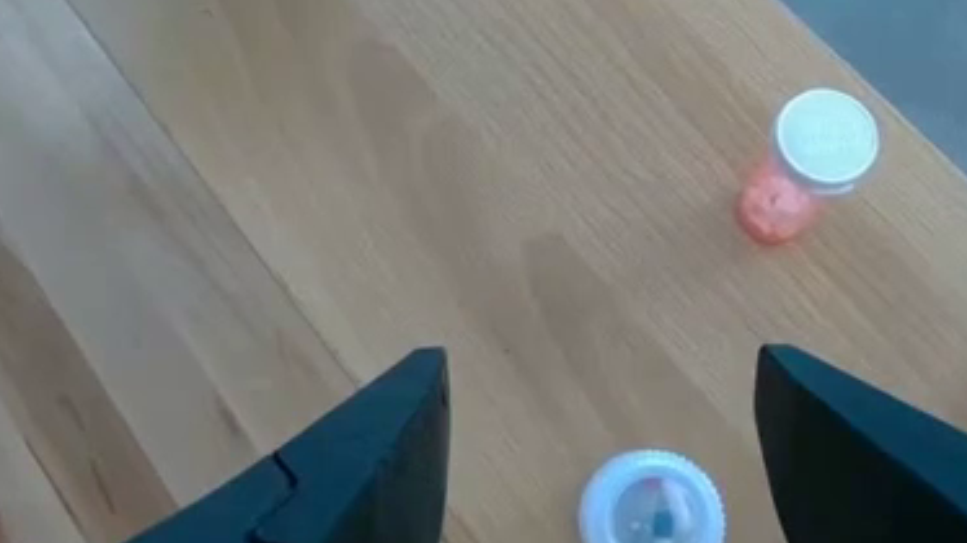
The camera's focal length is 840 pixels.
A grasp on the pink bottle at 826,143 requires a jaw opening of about 2.2 centimeters.
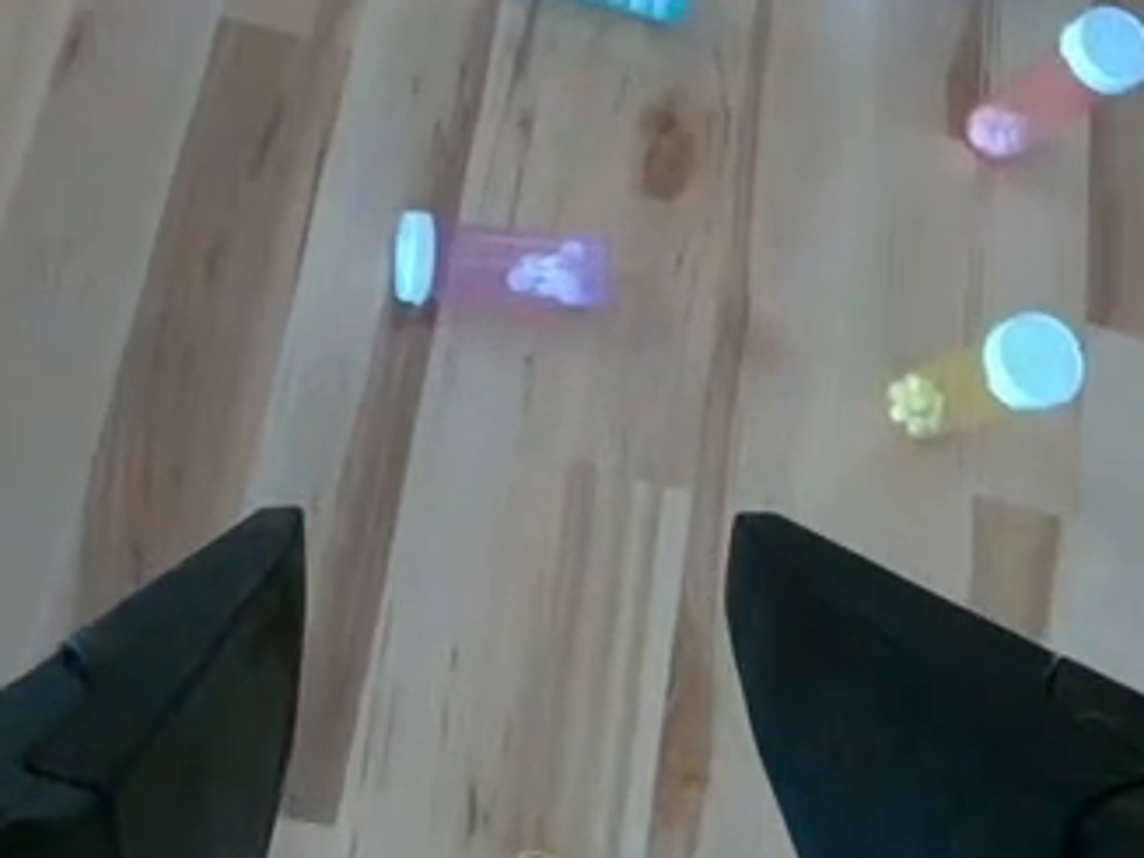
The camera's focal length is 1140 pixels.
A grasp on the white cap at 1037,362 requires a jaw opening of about 2.8 centimeters.
